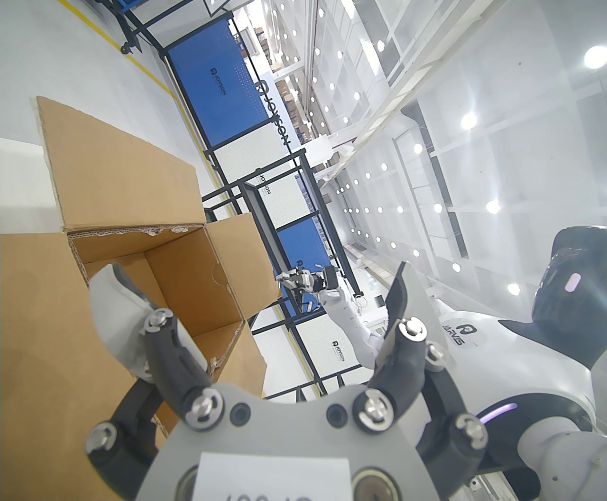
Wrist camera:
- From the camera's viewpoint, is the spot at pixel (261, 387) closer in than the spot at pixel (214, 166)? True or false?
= true
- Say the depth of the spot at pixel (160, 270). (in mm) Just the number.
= 498
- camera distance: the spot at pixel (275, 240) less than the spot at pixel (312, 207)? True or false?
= true
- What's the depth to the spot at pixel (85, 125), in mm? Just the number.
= 213
